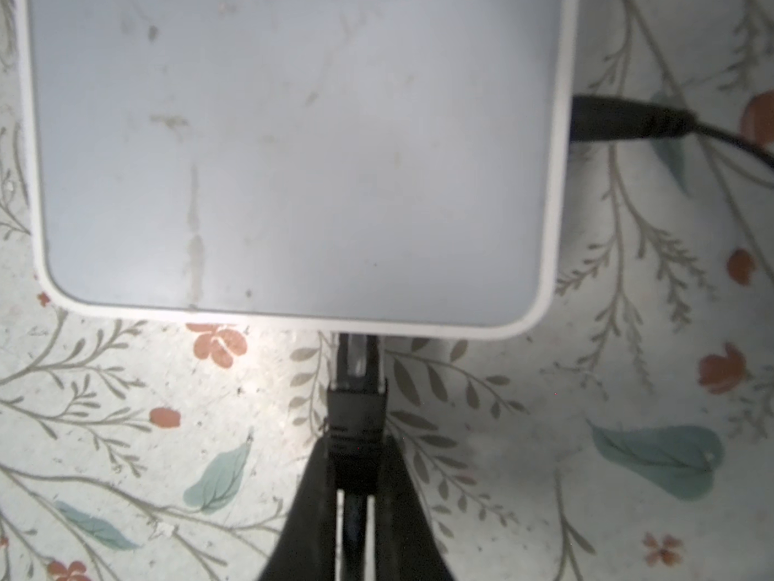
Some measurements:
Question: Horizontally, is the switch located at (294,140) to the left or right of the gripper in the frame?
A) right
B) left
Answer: B

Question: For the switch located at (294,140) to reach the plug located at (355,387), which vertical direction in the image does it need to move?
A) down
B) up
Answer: A

